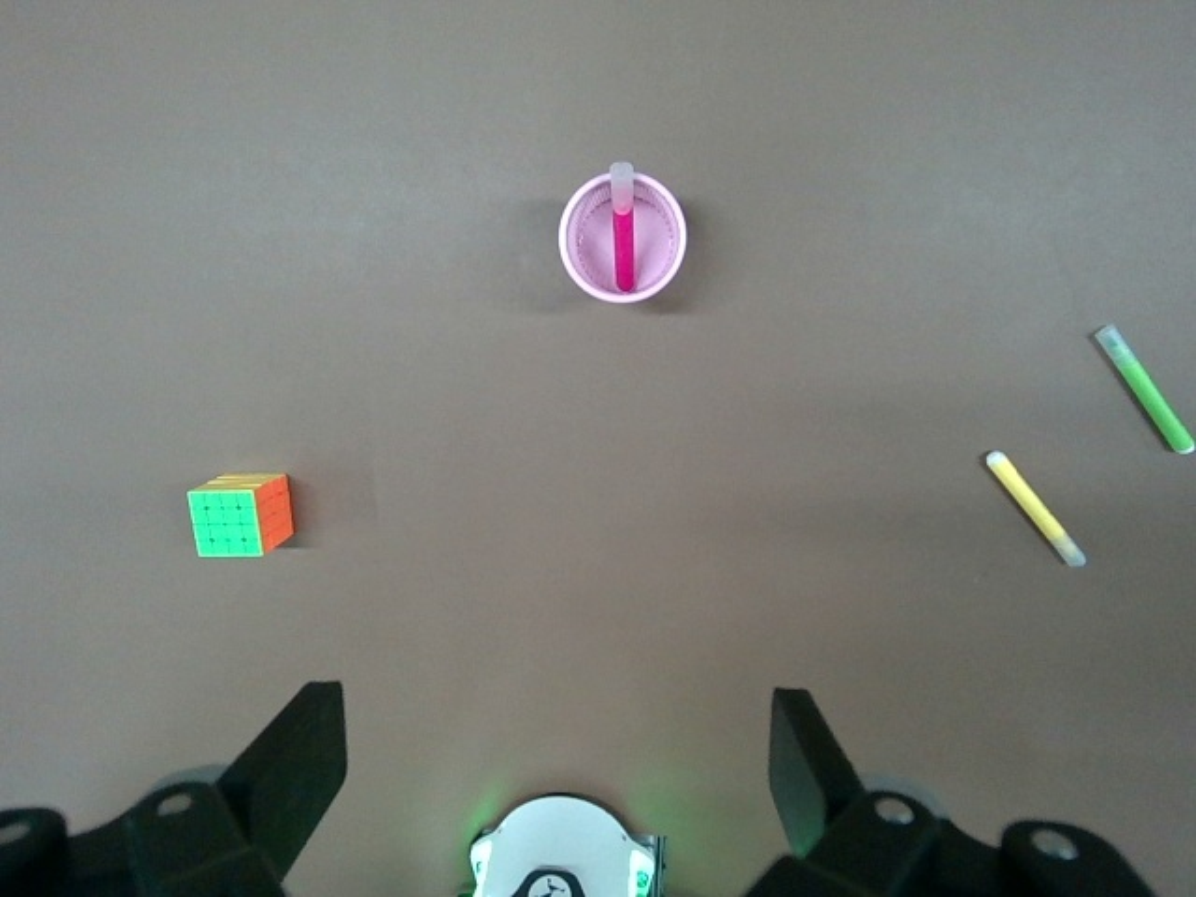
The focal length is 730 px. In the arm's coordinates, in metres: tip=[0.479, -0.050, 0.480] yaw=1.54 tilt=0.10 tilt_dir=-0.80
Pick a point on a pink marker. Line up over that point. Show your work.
Pink marker: at (621, 172)
Going straight down, the gripper lands at: (631, 438)
Offset right in the image ≈ 0.000 m
Offset up in the image ≈ 0.197 m
Image right, in the arm's axes = (cos(yaw), sin(yaw)) = (cos(1.54), sin(1.54)) = (0.031, 1.000)
Image up, in the arm's axes = (-sin(yaw), cos(yaw)) = (-1.000, 0.031)
Move = offset right × image right + offset up × image up = 0.000 × (0.031, 1.000) + 0.197 × (-1.000, 0.031) = (-0.197, 0.006) m
New position = tip + move = (0.479, -0.050) + (-0.197, 0.006) = (0.282, -0.044) m
Length of the move = √((-0.197)² + 0.006²) = 0.197 m
Lined up already (within 0.02 m)? 0.197 ≥ 0.02, so no
